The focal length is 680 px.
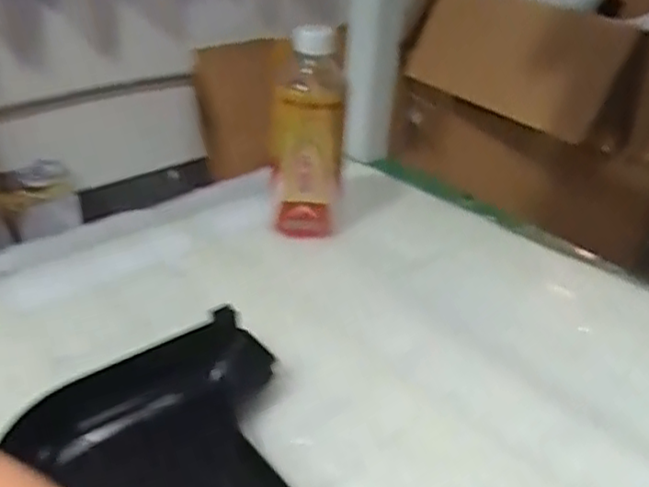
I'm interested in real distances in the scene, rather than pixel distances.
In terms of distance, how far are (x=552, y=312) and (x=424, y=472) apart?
19.5 cm

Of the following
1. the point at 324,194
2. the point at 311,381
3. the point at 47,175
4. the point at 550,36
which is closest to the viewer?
the point at 311,381

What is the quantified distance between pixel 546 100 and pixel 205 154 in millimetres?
1200

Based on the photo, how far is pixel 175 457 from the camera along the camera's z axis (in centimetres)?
39.9

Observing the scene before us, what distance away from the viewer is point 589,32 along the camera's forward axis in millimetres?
1361

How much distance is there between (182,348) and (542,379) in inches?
9.88

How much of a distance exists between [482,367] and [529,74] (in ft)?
3.82

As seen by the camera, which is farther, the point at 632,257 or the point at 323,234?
the point at 632,257

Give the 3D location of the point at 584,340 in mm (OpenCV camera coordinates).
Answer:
(197, 74, 516)

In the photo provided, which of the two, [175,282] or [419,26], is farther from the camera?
[419,26]

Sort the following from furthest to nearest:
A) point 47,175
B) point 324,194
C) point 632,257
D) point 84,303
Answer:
point 47,175
point 632,257
point 324,194
point 84,303

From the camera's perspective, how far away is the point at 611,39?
133.2 cm

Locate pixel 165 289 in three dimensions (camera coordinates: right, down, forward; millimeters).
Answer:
(-135, 39, 574)

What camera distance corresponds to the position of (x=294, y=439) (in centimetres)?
42.0

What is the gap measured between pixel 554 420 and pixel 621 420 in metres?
0.05

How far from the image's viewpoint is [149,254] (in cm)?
59.0

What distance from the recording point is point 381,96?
2.629 feet

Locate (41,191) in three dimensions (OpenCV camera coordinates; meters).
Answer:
(-0.741, -0.136, 1.780)

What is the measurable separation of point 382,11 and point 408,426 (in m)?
0.51

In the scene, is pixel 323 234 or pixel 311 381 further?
pixel 323 234

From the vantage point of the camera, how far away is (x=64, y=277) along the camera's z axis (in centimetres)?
56.6

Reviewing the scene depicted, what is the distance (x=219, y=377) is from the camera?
1.517 ft

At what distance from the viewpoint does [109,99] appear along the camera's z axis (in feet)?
6.21
